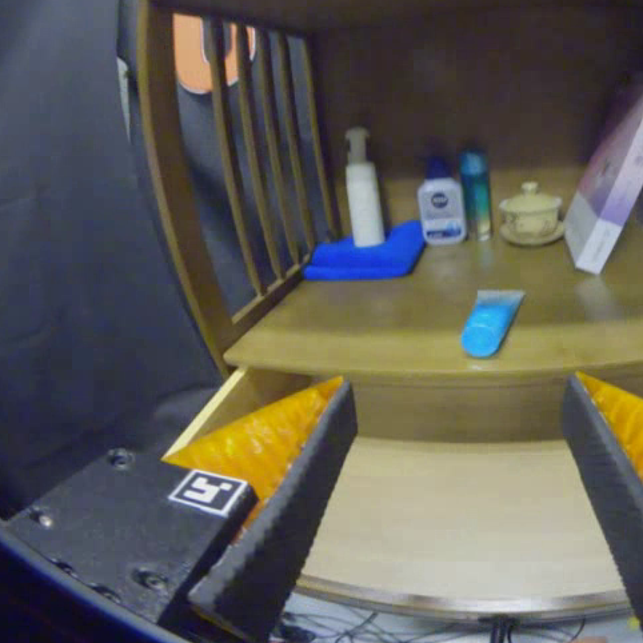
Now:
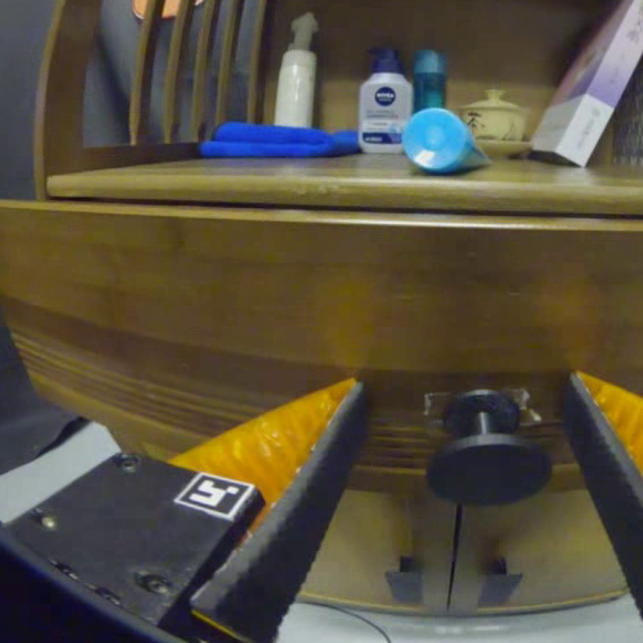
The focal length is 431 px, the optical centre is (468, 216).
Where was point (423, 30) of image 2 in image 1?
[461, 115]
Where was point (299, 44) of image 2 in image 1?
[356, 156]
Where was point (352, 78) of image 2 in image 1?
[408, 176]
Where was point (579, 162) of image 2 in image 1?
[596, 271]
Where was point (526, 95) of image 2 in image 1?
[556, 178]
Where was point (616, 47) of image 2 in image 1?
[625, 173]
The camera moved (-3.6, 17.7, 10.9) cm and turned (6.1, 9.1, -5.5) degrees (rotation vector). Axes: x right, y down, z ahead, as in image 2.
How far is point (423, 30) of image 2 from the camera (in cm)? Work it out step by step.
Same point in image 1: (461, 115)
Lens distortion: too large to triangulate
Depth ~ 48.2 cm
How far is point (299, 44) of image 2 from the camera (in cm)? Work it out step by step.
Same point in image 1: (356, 156)
Lens distortion: too large to triangulate
Depth ~ 44.4 cm
